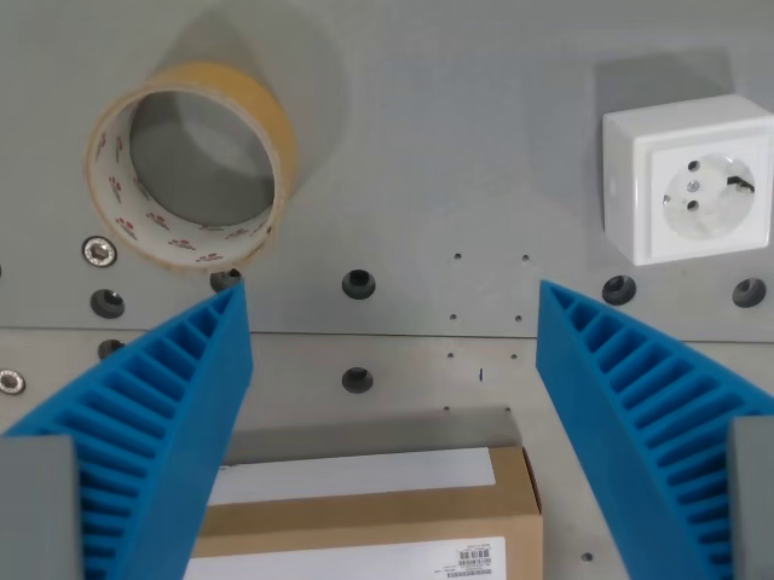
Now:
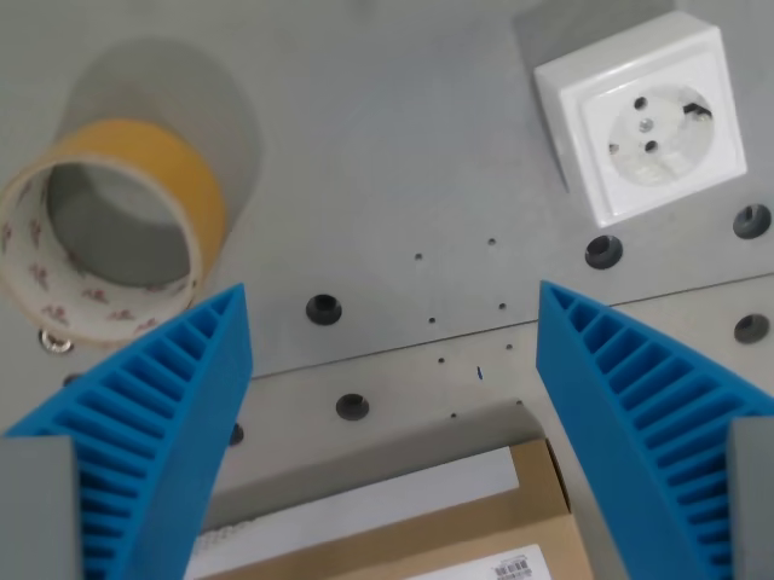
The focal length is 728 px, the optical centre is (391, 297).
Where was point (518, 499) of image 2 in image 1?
[492, 494]
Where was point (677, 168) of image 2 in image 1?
[712, 229]
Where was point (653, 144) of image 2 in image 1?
[695, 204]
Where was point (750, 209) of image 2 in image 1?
[748, 282]
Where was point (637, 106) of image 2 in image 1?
[690, 168]
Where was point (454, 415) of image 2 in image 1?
[447, 408]
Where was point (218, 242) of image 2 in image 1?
[285, 198]
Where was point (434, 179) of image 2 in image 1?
[491, 189]
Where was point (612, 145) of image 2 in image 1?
[666, 196]
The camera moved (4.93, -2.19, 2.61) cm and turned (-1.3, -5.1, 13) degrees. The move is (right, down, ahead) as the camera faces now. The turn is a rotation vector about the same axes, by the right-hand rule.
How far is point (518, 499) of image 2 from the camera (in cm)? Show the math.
Match in image 1: (492, 494)
Lens distortion: small
Without the rotation = (492, 494) rotated by (1.3, 5.1, -13) degrees = (599, 445)
Parallax in x = 599 - 518 = 81 px
Pixels from centre = 599 - 391 = 208 px
Depth = (focal length * move right - pixels from centre * move ahead) / parallax = (728 * 4.93 - 208 * 2.61) / 81 = (3589.04 - 542.88) / 81 = 3046.16 / 81 = 37.6 cm
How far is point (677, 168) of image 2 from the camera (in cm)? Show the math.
Match in image 1: (712, 229)
Lens distortion: small
Without the rotation = (712, 229) rotated by (1.3, 5.1, -13) degrees = (766, 128)
Parallax in x = 766 - 677 = 89 px
Pixels from centre = 766 - 391 = 375 px
Depth = (focal length * move right - pixels from centre * move ahead) / parallax = (728 * 4.93 - 375 * 2.61) / 89 = (3589.04 - 978.75) / 89 = 2610.29 / 89 = 29.3 cm
